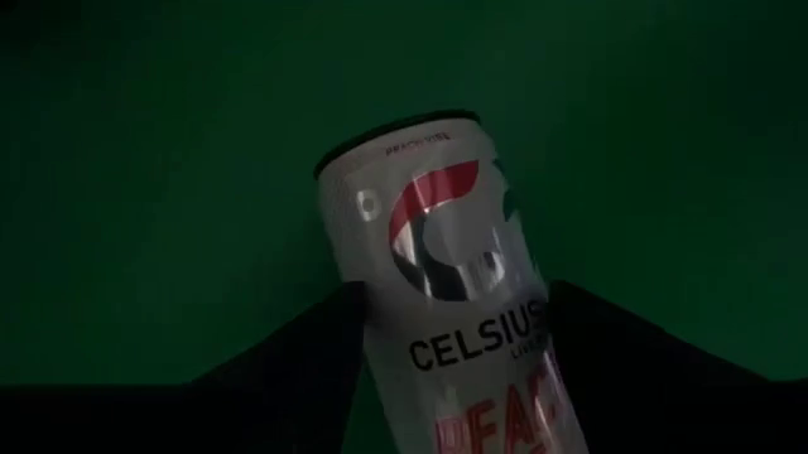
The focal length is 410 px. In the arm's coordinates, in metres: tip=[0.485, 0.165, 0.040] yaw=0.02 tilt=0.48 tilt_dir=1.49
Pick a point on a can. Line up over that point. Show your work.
Can: pixel (443, 278)
Going straight down, the gripper lands at: (446, 298)
Gap right in the picture ≈ -0.003 m
Gap up in the picture ≈ 0.005 m
Picture right, in the arm's axes = (cos(yaw), sin(yaw)) = (cos(0.02), sin(0.02)) = (1.000, 0.020)
Picture up, in the arm's axes = (-sin(yaw), cos(yaw)) = (-0.020, 1.000)
Move = gap right × picture right + gap up × picture up = -0.003 × (1.000, 0.020) + 0.005 × (-0.020, 1.000) = (-0.003, 0.005) m
Goal = tip + move = (0.485, 0.165) + (-0.003, 0.005) = (0.482, 0.170) m
Length of the move = √((-0.003)² + 0.005²) = 0.006 m
Lined up before the move (within 0.02 m)? 0.006 < 0.02, so yes
